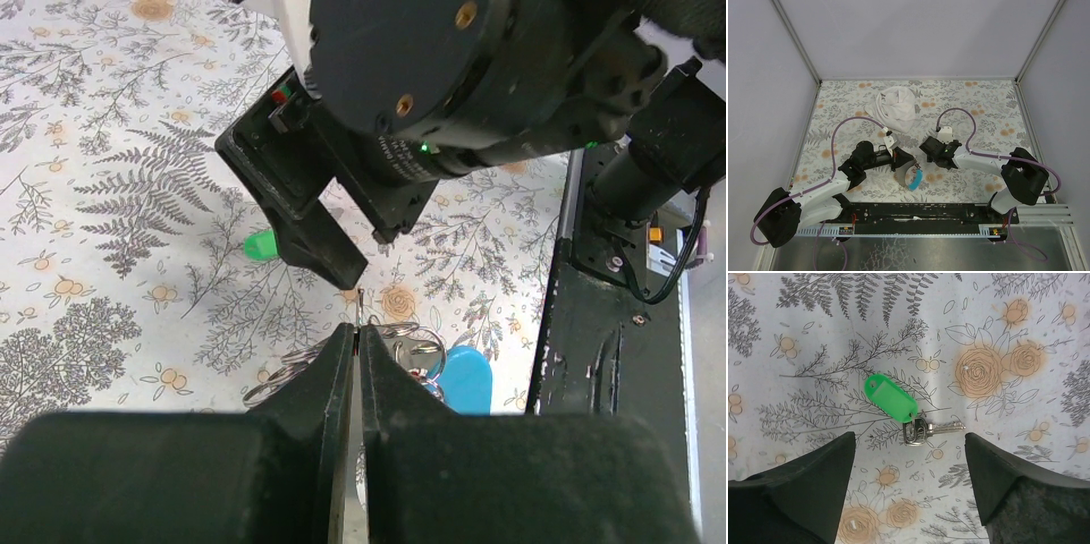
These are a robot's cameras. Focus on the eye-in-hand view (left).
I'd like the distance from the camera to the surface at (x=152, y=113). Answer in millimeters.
The depth is 381 millimeters.
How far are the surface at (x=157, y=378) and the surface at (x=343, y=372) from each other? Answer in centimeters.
Best guess: 21.6 centimeters.
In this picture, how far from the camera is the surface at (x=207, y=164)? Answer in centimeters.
I'd say 36.6 centimeters.
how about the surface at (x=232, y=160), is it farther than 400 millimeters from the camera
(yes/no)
No.
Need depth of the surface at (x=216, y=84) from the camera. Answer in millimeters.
The camera is 417 millimeters from the surface at (x=216, y=84).
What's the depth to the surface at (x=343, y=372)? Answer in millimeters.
100 millimeters or so.
